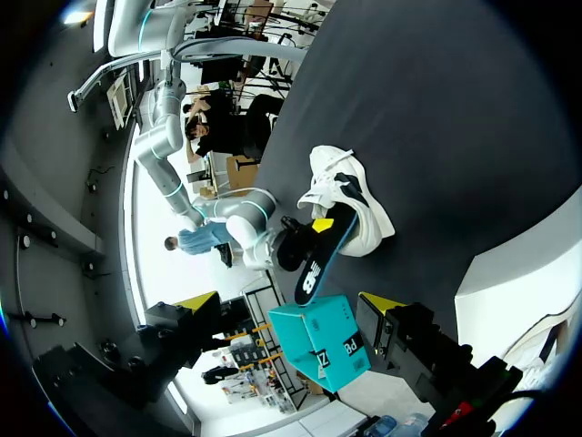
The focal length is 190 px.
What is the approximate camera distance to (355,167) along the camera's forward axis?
0.393 meters

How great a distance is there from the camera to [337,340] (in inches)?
18.28

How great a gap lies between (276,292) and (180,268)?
5.848 ft

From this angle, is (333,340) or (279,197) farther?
(279,197)

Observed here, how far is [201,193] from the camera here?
10.284 ft

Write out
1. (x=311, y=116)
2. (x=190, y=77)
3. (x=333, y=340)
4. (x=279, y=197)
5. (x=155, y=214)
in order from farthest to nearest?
(x=190, y=77), (x=155, y=214), (x=279, y=197), (x=311, y=116), (x=333, y=340)

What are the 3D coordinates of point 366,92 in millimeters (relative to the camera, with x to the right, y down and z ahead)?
(166, -282, 320)

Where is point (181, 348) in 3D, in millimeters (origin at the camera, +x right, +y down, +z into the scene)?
(-43, 50, 56)

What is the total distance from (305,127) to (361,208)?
1.123ft

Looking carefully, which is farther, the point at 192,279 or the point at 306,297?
the point at 192,279

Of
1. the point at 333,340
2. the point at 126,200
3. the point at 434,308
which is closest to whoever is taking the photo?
the point at 434,308

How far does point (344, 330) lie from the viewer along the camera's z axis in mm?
483

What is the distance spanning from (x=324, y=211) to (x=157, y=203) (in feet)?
12.439

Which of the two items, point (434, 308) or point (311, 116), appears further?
point (311, 116)

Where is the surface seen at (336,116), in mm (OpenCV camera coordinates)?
(118, -267, 422)

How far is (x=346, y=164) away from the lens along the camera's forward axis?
0.393m

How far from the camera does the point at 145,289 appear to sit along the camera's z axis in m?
2.502

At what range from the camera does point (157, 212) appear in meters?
3.050

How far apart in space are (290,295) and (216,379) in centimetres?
217.7

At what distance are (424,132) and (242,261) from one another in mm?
3296

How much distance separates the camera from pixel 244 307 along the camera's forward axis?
2.619 metres

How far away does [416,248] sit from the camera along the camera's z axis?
0.311 meters

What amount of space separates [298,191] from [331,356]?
1.772ft
